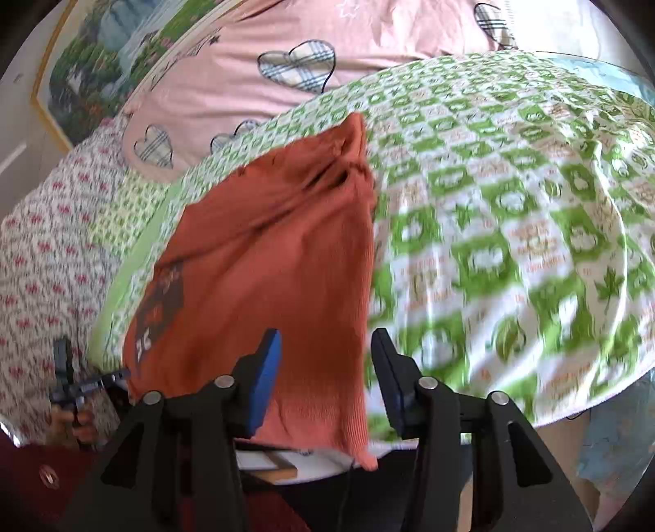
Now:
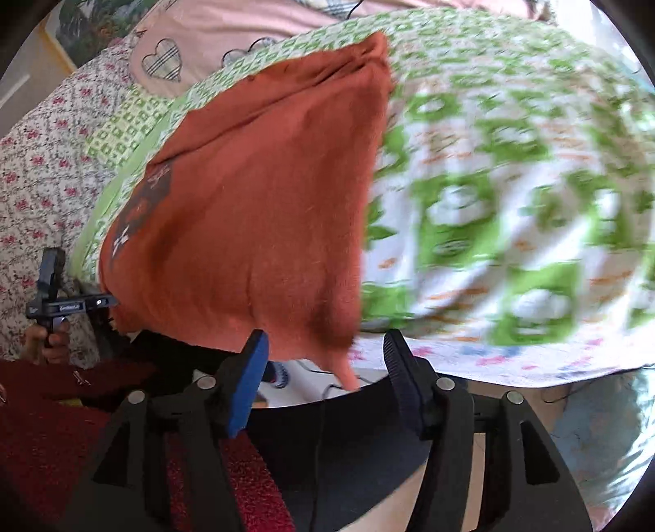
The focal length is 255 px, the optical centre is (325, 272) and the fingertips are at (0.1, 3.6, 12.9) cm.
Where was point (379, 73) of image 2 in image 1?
[362, 187]
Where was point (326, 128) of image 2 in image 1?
[323, 259]
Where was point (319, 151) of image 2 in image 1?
[321, 290]
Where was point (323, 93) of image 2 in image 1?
[314, 213]
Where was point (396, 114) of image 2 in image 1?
[382, 243]
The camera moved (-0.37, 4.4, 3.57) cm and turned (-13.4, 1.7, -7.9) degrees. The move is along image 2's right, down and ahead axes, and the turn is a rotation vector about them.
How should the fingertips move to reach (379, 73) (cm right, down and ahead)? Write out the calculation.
In image 1: (362, 187)
Lens distortion: too large to triangulate
Depth by eye ~ 16.7 cm
Right of the camera ~ 4.7 cm
Down from the camera ~ -17.3 cm
From the fingertips = (right, down, depth) - fingertips = (4.7, -17.3, 16.7) - (0.1, 3.6, 12.9) = (4.6, -20.9, 3.8) cm
Between the fingers? no
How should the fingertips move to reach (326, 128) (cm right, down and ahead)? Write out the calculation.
In image 1: (323, 259)
Lens distortion: too large to triangulate
Depth by eye ~ 15.4 cm
Right of the camera ~ 0.1 cm
Down from the camera ~ -9.9 cm
From the fingertips = (right, down, depth) - fingertips = (0.1, -9.9, 15.4) - (0.1, 3.6, 12.9) = (0.0, -13.5, 2.5) cm
Between the fingers? no
